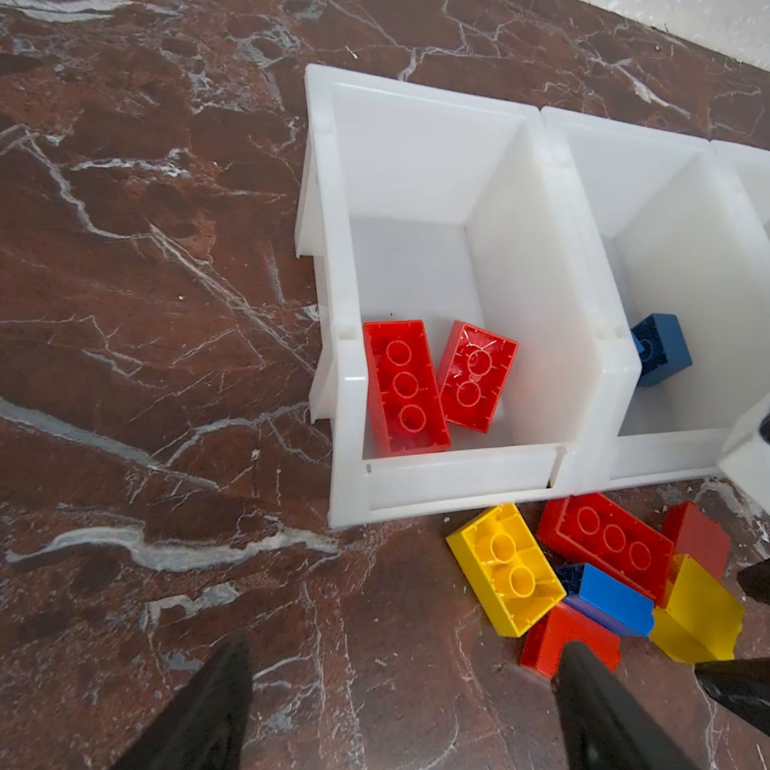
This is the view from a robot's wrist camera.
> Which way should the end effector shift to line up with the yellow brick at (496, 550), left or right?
right
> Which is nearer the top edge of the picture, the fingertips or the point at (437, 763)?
the fingertips
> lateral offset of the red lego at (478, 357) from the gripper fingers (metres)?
right by 0.042 meters
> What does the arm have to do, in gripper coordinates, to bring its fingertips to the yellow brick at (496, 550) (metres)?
right by 0.046 meters, down by 0.071 meters, forward by 0.108 meters
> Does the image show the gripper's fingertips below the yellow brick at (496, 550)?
yes
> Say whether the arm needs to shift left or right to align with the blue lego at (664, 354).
right
